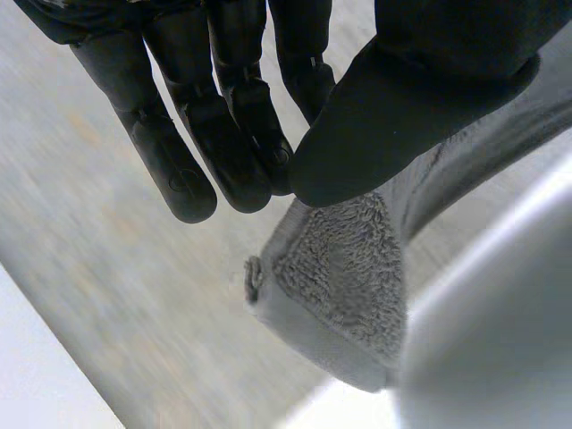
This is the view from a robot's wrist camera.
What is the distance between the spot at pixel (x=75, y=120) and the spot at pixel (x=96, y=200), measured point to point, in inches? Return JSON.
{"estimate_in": 5.6}
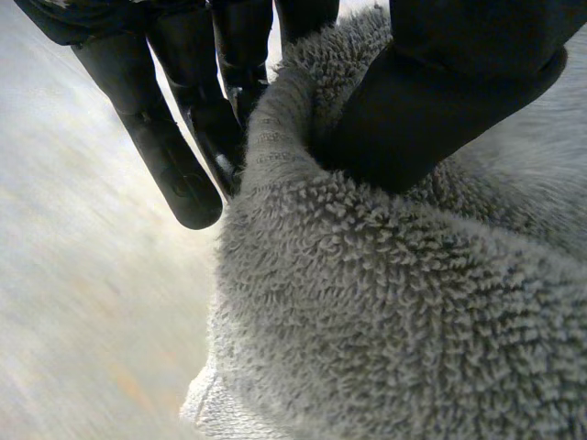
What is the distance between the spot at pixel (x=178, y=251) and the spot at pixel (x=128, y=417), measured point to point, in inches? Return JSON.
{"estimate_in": 10.2}
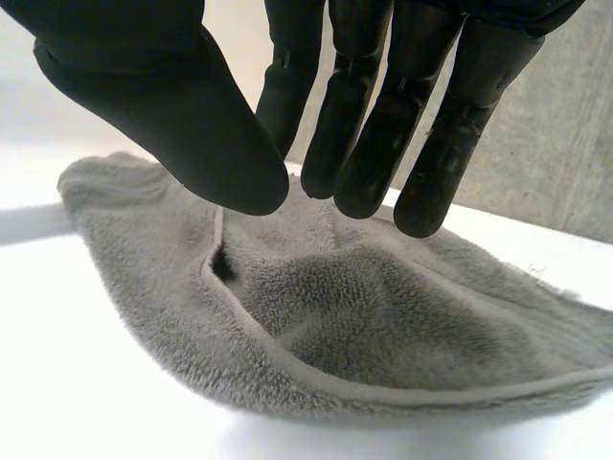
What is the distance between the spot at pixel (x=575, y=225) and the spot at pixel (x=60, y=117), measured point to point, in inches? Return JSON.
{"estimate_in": 31.0}
